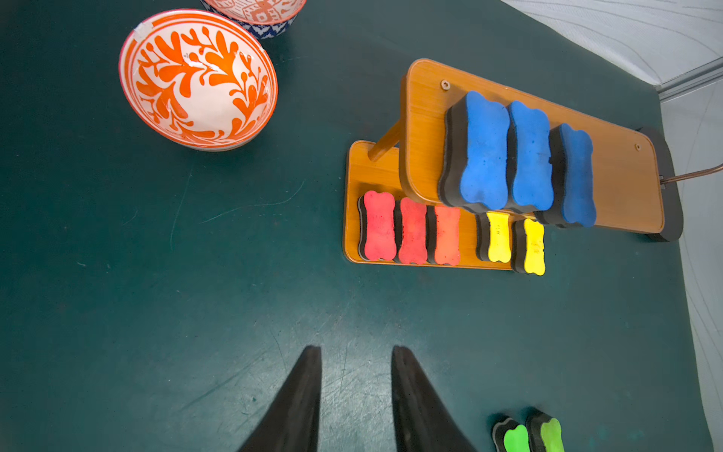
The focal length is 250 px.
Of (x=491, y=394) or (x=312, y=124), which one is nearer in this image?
(x=312, y=124)

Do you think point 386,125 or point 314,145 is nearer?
point 314,145

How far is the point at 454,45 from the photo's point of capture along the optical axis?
38.6 centimetres

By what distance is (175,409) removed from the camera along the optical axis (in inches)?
8.60

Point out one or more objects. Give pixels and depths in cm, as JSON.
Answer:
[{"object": "orange leaf-pattern bowl", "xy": [198, 78], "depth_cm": 24.1}]

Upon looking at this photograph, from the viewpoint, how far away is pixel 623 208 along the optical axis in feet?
0.74

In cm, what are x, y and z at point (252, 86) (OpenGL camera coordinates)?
(-10.4, 12.2, -25.0)

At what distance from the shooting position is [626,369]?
41.6 cm

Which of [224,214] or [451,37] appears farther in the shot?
[451,37]

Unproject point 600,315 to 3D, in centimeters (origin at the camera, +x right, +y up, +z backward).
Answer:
(39.7, -14.7, -41.2)

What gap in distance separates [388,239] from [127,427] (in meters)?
0.27

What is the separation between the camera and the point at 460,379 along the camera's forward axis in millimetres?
312

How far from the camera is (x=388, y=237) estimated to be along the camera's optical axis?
27.4 centimetres

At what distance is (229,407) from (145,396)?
0.222ft

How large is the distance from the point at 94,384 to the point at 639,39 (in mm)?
956

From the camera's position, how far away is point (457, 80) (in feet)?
0.60

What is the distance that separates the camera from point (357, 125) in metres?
0.31

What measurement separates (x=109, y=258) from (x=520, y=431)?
0.47 m
